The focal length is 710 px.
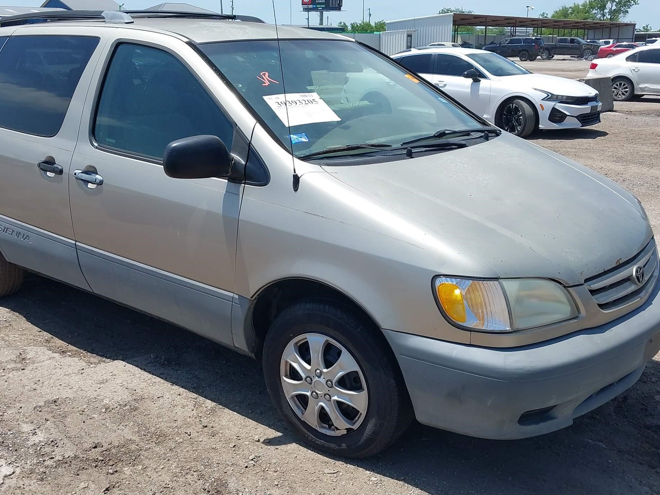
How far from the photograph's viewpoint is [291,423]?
332cm

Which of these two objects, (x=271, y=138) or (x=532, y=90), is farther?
(x=532, y=90)

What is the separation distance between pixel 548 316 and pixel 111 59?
2663mm

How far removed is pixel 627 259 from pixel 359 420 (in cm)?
136

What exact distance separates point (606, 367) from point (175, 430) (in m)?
2.00

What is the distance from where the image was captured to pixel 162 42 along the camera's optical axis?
143 inches

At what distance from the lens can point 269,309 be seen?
3.42 meters

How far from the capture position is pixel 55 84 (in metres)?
4.10

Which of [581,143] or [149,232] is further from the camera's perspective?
[581,143]

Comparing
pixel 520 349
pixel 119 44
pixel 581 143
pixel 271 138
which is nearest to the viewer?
pixel 520 349

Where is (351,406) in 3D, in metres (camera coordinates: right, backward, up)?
(0.09, -3.07, -0.69)

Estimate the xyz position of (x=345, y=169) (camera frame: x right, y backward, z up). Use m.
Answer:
(0.07, -3.15, 0.35)

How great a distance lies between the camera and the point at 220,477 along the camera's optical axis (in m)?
3.10

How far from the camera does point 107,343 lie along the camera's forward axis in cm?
441

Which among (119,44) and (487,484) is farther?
(119,44)

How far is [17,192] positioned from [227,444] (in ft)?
7.00

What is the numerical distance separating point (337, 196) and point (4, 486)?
1907mm

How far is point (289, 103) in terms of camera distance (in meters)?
3.43

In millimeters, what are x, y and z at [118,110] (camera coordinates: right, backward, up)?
(-1146, -3776, 742)

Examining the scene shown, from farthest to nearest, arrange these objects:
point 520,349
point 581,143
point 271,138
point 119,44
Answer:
point 581,143 → point 119,44 → point 271,138 → point 520,349

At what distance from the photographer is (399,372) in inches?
115

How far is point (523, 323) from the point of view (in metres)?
2.71

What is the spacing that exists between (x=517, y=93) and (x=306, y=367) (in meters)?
10.4
